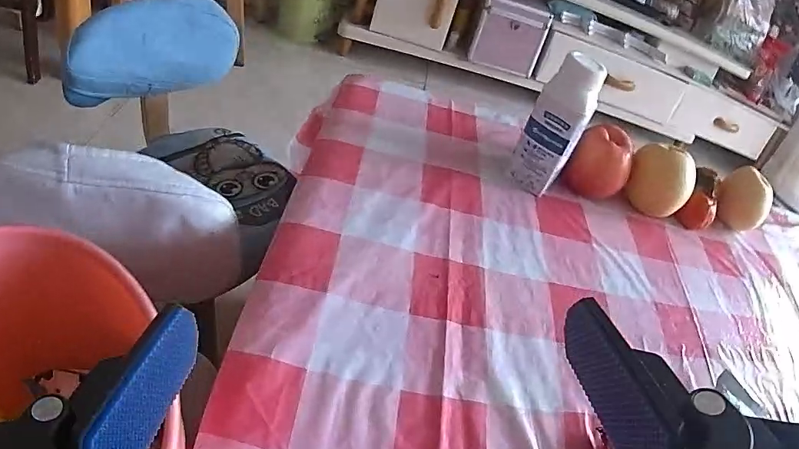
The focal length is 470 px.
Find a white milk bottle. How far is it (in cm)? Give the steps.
Location: (562, 113)
Endpoints: (532, 111), (581, 135)
Apparent size = sqrt((581 - 532)**2 + (135 - 111)**2) = 55 px
Real size ~ 4.9 cm
Depth = focal length * real size / apparent size = 470 * 4.9 / 55 = 41.9 cm
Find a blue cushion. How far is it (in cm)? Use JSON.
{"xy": [157, 44], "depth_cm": 55.9}
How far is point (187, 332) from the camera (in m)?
0.101
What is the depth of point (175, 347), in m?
0.095
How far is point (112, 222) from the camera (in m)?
0.326
